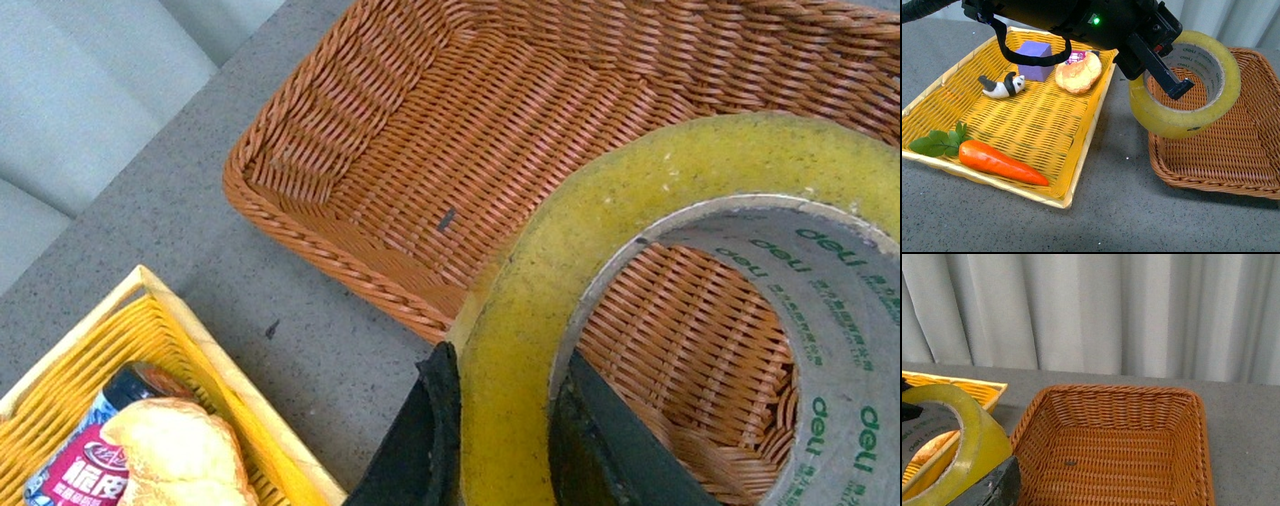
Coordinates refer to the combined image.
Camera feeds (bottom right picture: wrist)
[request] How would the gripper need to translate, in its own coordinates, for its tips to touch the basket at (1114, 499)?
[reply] left 3.0 cm, then down 26.6 cm, then forward 22.9 cm
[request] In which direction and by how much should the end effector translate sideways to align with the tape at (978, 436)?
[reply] left 11.1 cm
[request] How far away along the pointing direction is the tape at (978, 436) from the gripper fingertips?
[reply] 11.4 cm
